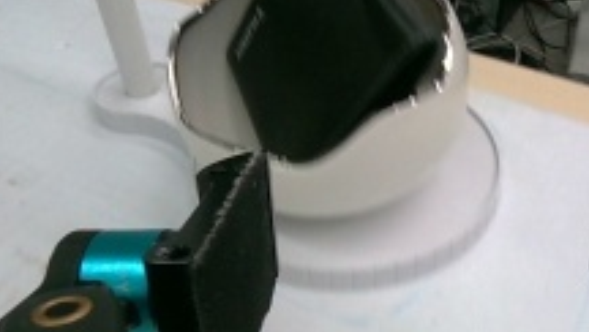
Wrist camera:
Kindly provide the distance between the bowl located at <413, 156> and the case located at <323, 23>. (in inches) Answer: 2.5
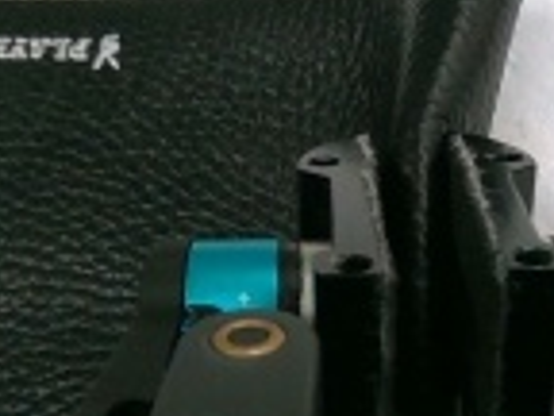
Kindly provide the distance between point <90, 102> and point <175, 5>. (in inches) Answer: 0.8
